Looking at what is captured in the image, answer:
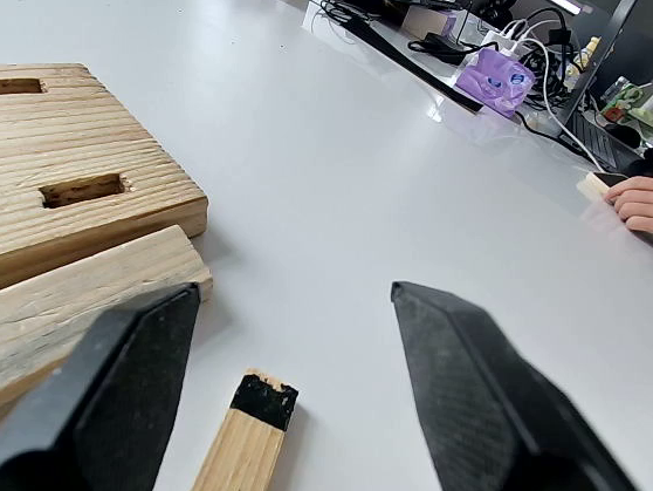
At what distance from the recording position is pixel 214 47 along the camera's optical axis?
1.229ft

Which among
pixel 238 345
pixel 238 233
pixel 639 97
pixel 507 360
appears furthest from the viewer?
pixel 639 97

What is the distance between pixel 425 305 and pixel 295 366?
103 millimetres

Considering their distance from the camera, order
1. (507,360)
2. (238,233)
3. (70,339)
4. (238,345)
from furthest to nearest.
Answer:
(238,233) → (238,345) → (70,339) → (507,360)

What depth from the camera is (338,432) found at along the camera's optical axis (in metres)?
0.152

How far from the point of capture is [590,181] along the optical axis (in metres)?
0.575

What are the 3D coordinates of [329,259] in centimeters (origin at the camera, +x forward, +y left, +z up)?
(22.7, -0.2, -0.9)

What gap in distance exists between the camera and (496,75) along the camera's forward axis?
64.7 centimetres

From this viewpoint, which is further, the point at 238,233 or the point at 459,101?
the point at 459,101

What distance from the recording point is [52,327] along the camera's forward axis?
0.377 feet

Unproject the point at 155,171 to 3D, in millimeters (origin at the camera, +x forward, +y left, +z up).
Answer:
(181, 87, 37)

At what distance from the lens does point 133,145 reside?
0.188 m

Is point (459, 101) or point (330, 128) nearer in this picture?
point (330, 128)

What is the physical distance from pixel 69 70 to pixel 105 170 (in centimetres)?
9.6

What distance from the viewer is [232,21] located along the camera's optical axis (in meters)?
0.444

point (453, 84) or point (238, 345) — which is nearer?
point (238, 345)

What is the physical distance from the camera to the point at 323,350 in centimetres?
17.8

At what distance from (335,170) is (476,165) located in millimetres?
215

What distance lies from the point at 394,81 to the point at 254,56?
0.743 feet

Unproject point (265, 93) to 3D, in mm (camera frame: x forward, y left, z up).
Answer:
(350, 59, 145)

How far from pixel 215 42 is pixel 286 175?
0.213 m

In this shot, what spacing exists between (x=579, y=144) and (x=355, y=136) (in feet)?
1.772

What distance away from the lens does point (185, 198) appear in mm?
176
